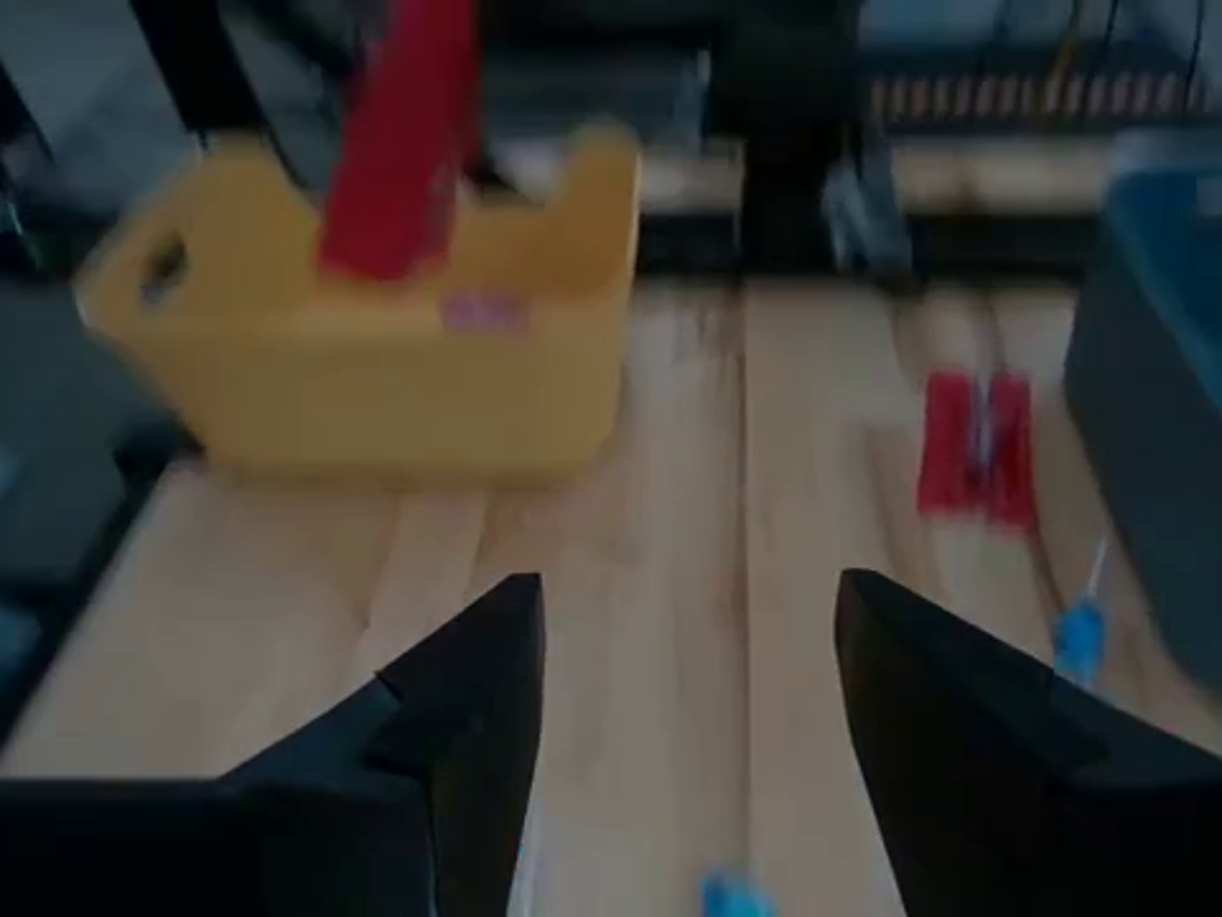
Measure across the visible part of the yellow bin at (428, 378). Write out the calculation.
Real size ≈ 26.5 cm
Opposite edges: (80, 304), (625, 304)
Size in the image = 625 − 80 = 545 px
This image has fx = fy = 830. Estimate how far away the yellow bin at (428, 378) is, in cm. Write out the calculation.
Distance from the camera = focal length × real size / size in the image = 830 × 26.5 / 545 = 40.4 cm
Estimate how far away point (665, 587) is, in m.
0.406
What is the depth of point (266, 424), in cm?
42.9
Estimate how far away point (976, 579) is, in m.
0.396
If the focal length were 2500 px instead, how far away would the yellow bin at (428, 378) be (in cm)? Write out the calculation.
Distance from the camera = focal length × real size / size in the image = 2500 × 26.5 / 545 = 121.6 cm
